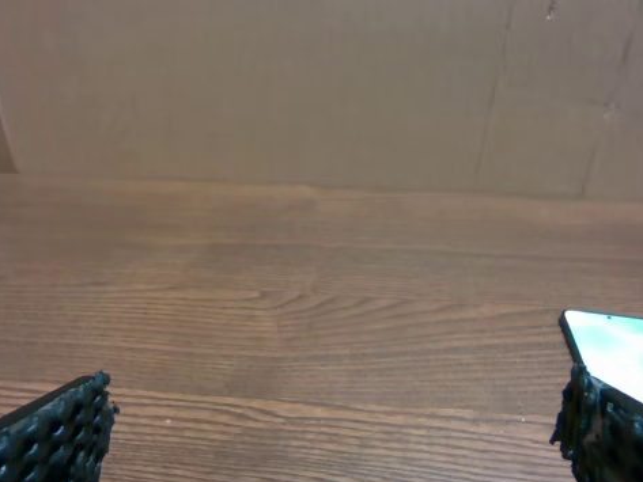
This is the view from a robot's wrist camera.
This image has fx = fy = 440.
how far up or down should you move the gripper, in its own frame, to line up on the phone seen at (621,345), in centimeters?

It's 14.6 cm down.

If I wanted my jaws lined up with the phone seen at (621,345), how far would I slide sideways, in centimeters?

Roughly 23.2 cm to the right.

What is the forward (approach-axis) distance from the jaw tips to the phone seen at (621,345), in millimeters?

About 200 mm.

